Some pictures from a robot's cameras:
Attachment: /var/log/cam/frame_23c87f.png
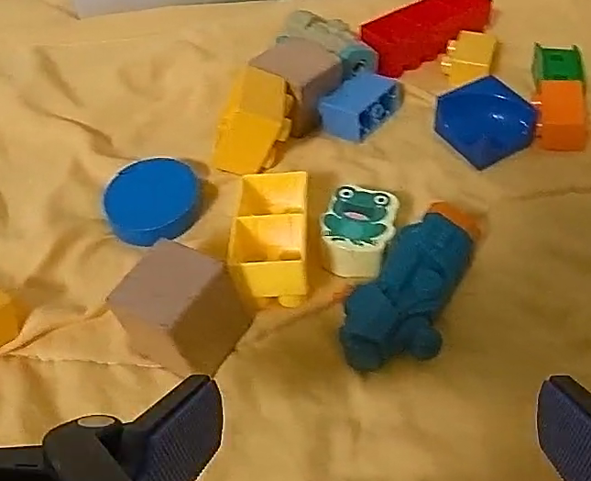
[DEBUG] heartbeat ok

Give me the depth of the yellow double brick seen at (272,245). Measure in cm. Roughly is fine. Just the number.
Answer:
23
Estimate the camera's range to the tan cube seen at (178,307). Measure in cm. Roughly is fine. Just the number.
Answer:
19
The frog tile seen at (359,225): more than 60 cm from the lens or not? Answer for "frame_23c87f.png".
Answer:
No
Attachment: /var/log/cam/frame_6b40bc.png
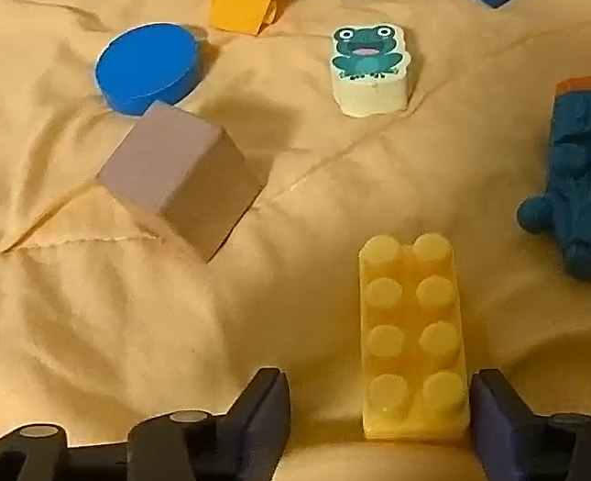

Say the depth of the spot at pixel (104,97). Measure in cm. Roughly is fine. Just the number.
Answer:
23
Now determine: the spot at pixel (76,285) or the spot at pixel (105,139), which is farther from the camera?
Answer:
spot at pixel (105,139)
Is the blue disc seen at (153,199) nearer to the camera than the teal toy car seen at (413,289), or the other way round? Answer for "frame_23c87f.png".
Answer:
teal toy car
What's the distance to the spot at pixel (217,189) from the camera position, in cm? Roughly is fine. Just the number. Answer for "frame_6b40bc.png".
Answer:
18
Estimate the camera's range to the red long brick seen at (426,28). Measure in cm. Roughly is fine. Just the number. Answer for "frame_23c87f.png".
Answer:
31
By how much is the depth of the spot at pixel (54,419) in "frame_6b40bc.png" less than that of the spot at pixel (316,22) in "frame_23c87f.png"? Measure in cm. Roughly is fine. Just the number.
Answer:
17
